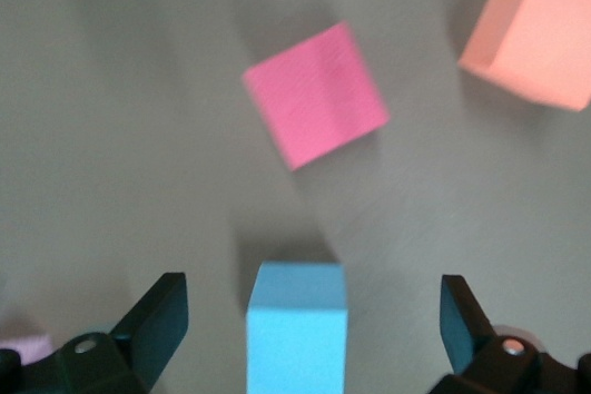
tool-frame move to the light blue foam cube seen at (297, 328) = 1.5 cm to the left; 6.0 cm down; 8.5 cm forward.
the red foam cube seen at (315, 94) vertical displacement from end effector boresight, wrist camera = 7.9 cm up.
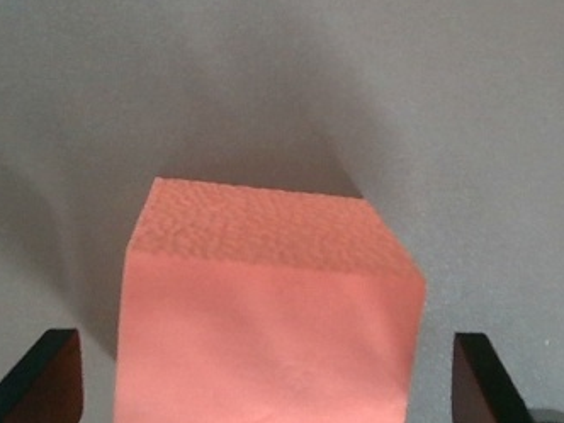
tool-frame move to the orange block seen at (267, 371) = 0.2 cm to the right; 1.6 cm up; 3.3 cm back.
